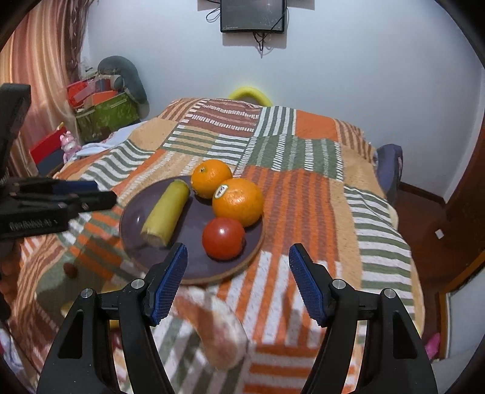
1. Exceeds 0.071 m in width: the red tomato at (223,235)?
no
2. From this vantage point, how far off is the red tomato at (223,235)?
~0.193 m
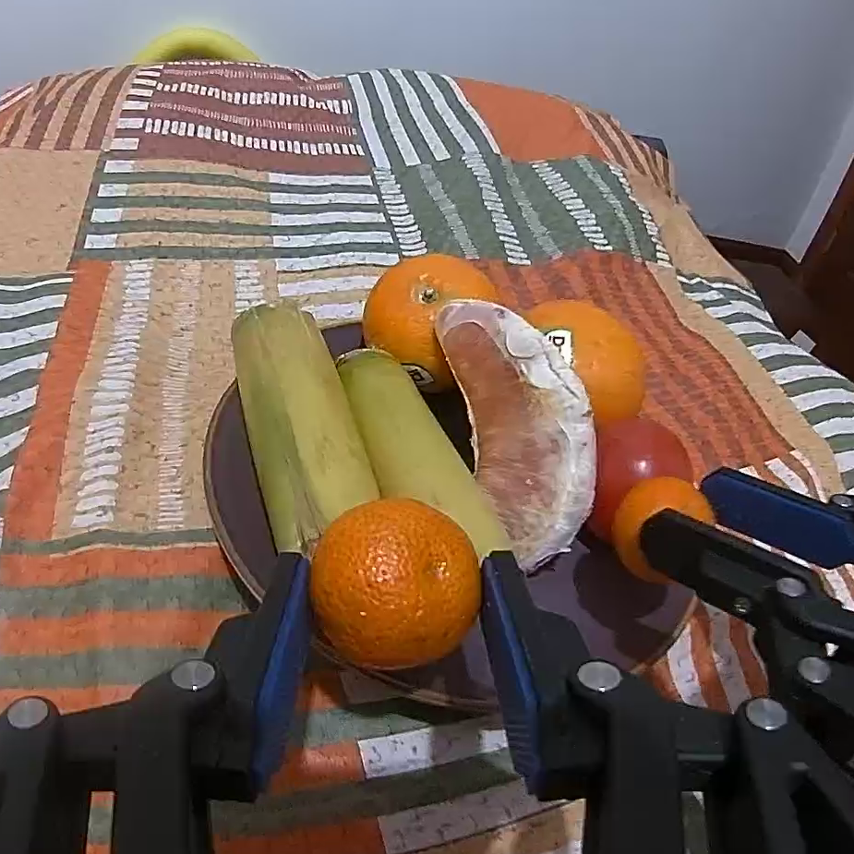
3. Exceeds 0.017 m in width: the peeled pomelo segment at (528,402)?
yes
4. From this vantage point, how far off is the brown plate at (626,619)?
~0.177 m
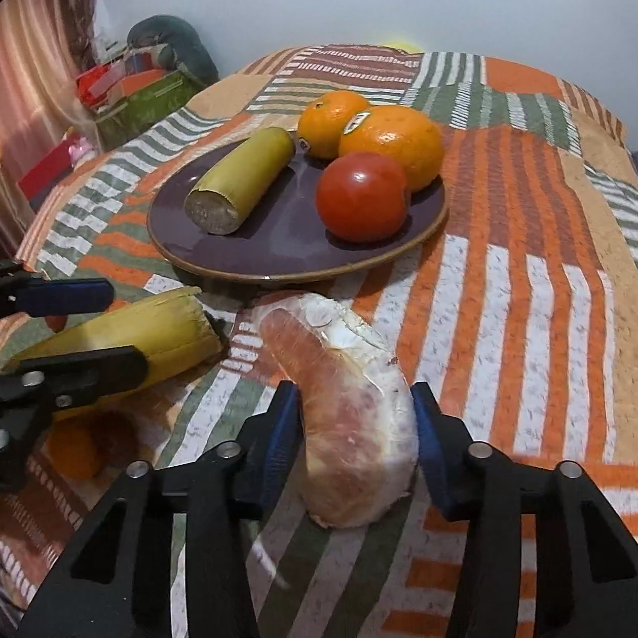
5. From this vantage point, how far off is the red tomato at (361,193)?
~0.136 m
